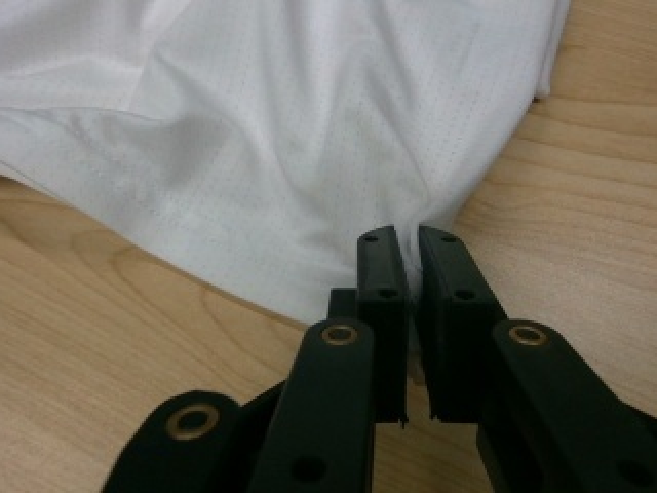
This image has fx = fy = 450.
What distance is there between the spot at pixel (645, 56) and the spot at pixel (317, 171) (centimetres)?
12.8 cm
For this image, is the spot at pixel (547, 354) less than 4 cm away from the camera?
no
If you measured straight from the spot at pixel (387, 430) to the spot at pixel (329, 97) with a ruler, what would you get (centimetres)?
9.3 cm
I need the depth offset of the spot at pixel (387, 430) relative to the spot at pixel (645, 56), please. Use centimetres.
-4.3 cm
